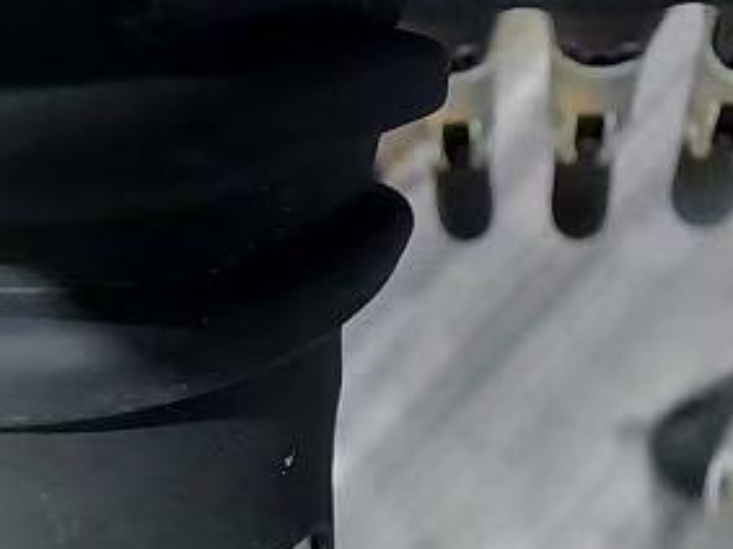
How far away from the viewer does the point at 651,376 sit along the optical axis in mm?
535

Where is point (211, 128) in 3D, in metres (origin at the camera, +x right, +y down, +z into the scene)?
(-0.010, -0.010, 0.054)

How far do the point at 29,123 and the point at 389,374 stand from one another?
1.915 ft

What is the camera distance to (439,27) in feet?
0.372

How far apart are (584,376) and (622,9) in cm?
48.1

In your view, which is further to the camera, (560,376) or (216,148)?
(560,376)

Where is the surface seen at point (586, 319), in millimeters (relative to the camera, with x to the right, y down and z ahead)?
(165, 34, 561)

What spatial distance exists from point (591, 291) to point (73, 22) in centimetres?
54.4

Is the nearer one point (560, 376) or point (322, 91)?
point (322, 91)

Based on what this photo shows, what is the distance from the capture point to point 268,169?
0.192 feet

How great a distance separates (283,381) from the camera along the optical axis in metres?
0.067

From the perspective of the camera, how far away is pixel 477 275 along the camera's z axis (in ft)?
1.978

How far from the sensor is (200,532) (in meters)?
0.066

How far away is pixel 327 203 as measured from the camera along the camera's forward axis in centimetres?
6.5

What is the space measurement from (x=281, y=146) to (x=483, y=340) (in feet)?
1.800

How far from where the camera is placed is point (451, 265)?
614 millimetres

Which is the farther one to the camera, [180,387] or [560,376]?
[560,376]

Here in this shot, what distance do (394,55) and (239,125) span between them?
0.053 ft

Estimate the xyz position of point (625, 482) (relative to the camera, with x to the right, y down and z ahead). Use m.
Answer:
(0.187, 0.151, 0.534)

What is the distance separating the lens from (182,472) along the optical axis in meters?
0.064
